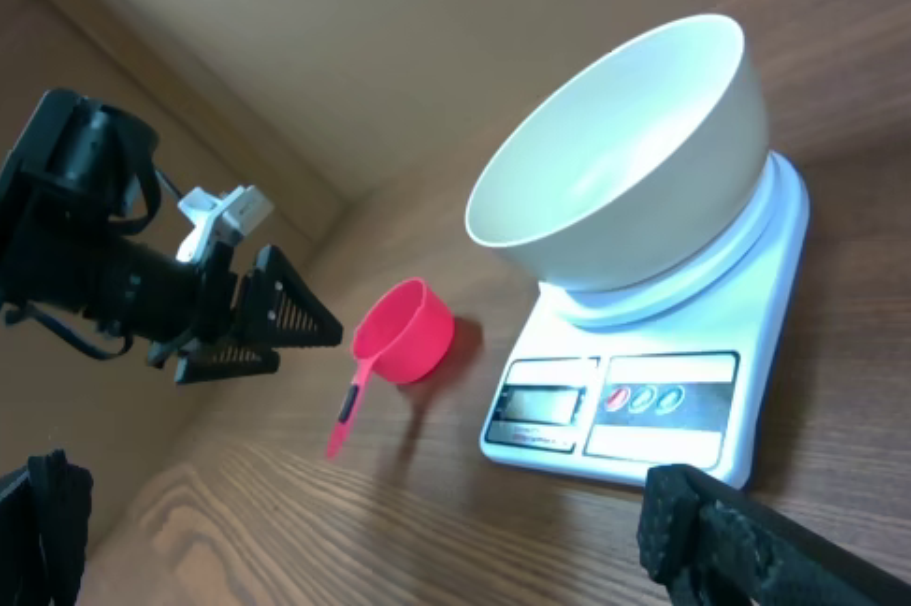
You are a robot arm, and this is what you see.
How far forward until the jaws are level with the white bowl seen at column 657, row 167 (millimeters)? approx. 177 mm
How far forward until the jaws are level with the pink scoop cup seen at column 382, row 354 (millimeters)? approx. 345 mm
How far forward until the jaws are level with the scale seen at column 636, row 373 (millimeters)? approx. 178 mm
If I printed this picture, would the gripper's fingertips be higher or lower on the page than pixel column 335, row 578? higher
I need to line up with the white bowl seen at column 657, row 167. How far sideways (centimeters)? right 12.1 cm
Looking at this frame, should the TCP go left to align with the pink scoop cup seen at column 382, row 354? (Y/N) N
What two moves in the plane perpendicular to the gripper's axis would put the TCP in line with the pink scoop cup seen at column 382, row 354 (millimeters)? right 11 mm, down 195 mm
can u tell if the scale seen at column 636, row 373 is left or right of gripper right
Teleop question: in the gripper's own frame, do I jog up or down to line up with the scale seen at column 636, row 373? down
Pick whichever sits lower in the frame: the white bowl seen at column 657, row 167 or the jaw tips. the jaw tips
